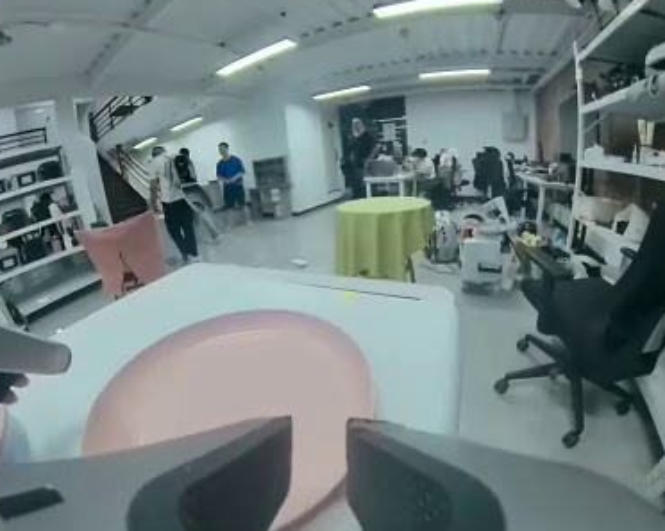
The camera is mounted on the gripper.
How far away does the surface at 143,422 sit from the point where this was shot, in millimetres? A rough figure will do.
I'd say 194 millimeters.
How far away does the surface at 395,351 sit from the point where this was shot, in millimetres? A rough figure will do.
I'd say 277 millimeters.
How far away does the surface at 222,52 sit from the point where this was shot, in millimetres? A rough figure will do.
I'd say 3196 millimeters.
